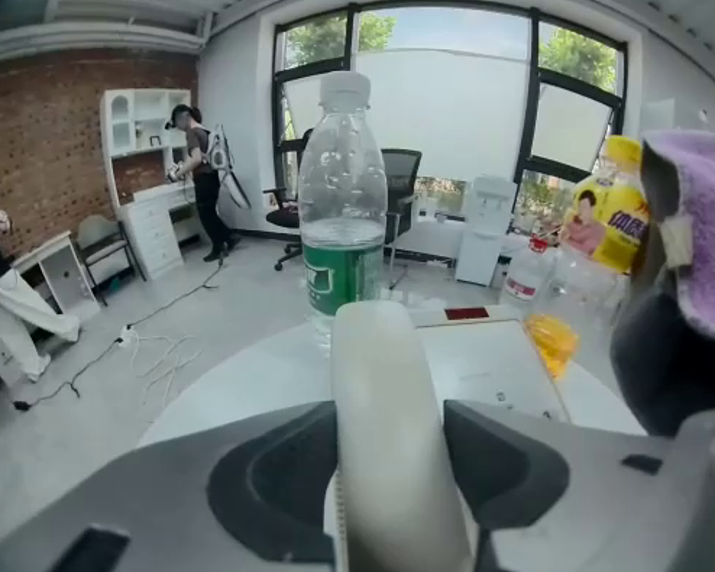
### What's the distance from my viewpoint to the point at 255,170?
around 93.1in

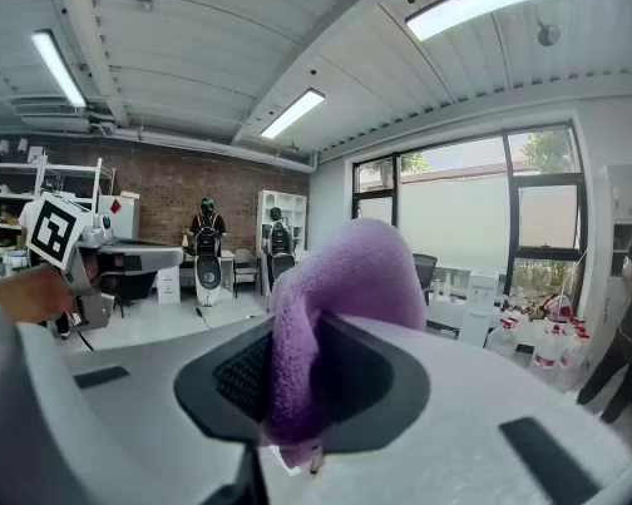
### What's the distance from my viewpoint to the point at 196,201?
around 117.6in

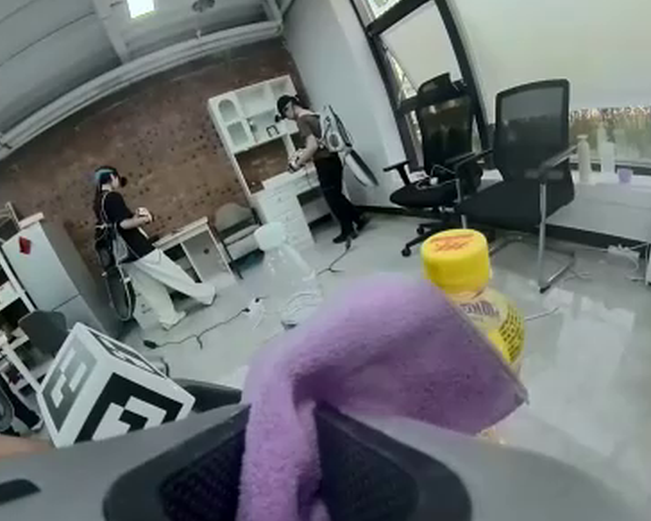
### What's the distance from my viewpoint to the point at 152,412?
around 5.1in

